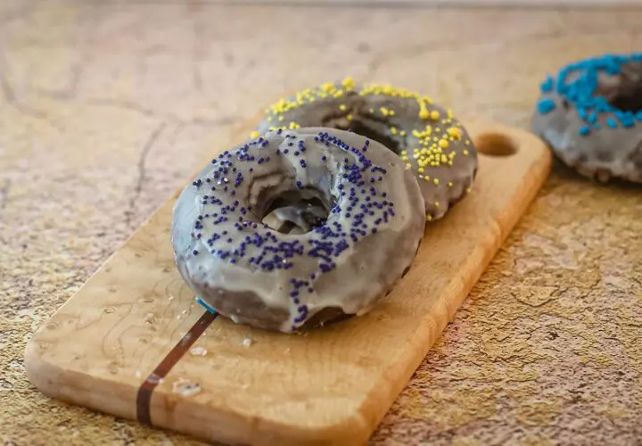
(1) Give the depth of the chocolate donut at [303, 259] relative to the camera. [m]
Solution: 0.44
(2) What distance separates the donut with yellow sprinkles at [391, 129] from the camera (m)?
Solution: 0.52
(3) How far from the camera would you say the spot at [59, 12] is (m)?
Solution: 0.72
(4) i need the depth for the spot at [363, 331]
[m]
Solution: 0.45
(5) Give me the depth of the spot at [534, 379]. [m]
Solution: 0.45
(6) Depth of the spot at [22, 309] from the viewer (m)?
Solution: 0.49
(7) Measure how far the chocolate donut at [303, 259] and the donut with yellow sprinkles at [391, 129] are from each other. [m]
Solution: 0.10
